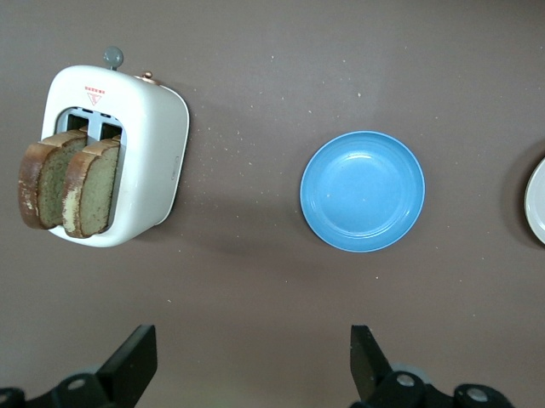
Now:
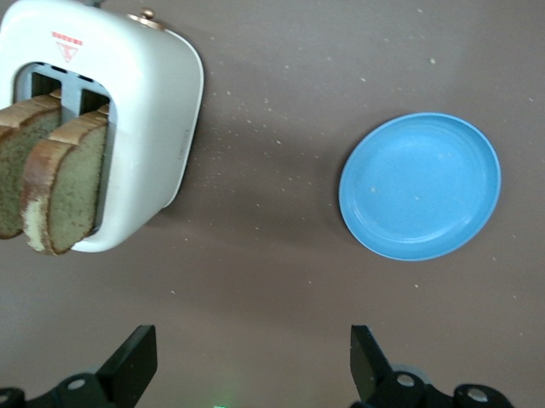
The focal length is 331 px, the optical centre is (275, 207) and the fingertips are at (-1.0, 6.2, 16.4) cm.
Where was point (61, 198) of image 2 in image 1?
[88, 193]
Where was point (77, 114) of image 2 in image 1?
[98, 140]
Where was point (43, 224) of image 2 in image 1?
[76, 208]
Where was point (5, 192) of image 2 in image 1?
[49, 192]
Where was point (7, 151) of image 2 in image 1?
[53, 162]
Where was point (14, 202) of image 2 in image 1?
[53, 201]
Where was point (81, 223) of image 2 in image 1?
[99, 219]
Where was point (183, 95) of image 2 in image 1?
[174, 128]
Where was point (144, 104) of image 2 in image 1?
[145, 133]
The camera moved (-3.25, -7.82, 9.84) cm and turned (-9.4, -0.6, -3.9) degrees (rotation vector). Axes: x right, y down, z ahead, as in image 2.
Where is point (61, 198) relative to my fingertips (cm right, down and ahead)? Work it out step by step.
Same point in image 1: (88, 193)
Lens distortion: small
Corrected for the turn = (88, 193) rotated by (9.4, 0.6, 3.9) degrees = (91, 125)
Parallax in y = 125 - 198 = -73 px
Pixels from centre = 125 - 207 = -82 px
Depth = (focal length * move down - pixels from centre * move ahead) / parallax = (331 * (-7.82) - (-82) * 9.84) / (-73) = (-2588.42 - (-806.88)) / (-73) = -1781.54 / (-73) = 24.4 cm
Right of the camera ≈ -16.0 cm
Down from the camera ≈ -0.7 cm
Offset = (right, down, depth) - fingertips = (-16.0, -0.7, 24.4) - (-1.0, 6.2, 16.4) = (-15.0, -6.9, 8.0) cm
Would the fingertips close on that exact spot? no
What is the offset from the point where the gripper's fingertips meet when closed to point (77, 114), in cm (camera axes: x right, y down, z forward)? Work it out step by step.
Same point in image 1: (98, 140)
Lens distortion: small
Corrected for the turn = (98, 140) rotated by (9.4, 0.6, 3.9) degrees = (101, 69)
Parallax in y = 69 - 114 = -45 px
Pixels from centre = 69 - 207 = -138 px
Depth = (focal length * move down - pixels from centre * move ahead) / parallax = (331 * (-7.82) - (-138) * 9.84) / (-45) = (-2588.42 - (-1357.92)) / (-45) = -1230.5 / (-45) = 27.3 cm
Right of the camera ≈ -16.5 cm
Down from the camera ≈ -7.8 cm
Offset = (right, down, depth) - fingertips = (-16.5, -7.8, 27.3) - (-1.0, 6.2, 16.4) = (-15.5, -14.0, 10.9) cm
Would the fingertips close on that exact spot? no
